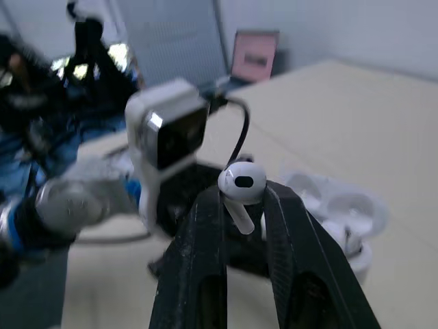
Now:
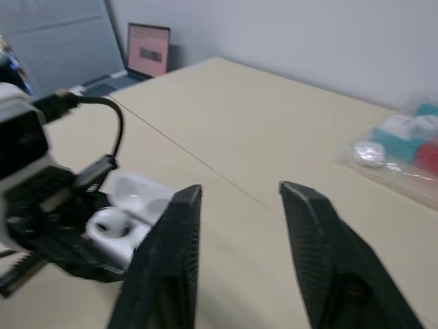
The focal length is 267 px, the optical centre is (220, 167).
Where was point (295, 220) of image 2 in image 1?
on the gripper
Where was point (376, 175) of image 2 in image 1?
out of view
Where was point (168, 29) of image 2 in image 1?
[277, 34]
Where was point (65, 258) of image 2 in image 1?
moved
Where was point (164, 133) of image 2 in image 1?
[274, 138]
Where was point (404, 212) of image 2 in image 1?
out of view
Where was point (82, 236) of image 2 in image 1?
moved
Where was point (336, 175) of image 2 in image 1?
out of view
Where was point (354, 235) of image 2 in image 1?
on the gripper
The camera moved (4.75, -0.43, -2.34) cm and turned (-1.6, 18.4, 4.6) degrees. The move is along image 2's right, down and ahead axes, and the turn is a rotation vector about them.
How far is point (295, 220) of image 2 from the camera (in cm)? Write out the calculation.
In image 1: it moves with the camera, so can't triangulate
Depth ≈ 8.5 cm
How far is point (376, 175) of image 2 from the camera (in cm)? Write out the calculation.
In image 1: out of view, so can't triangulate
Depth ≈ 41.9 cm
